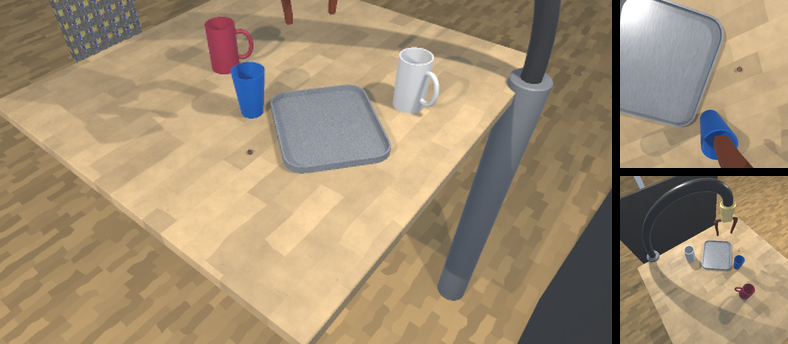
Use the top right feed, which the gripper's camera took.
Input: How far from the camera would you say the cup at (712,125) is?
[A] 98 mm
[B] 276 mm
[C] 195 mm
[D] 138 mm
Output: B
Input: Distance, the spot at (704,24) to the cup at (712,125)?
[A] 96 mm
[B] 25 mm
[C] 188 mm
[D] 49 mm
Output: C
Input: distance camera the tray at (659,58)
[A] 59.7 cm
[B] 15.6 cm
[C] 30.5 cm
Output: C
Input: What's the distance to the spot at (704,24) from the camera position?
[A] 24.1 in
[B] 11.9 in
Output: B
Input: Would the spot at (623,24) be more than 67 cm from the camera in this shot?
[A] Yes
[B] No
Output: B
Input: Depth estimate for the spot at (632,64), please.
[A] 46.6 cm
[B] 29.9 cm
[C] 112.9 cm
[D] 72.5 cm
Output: B
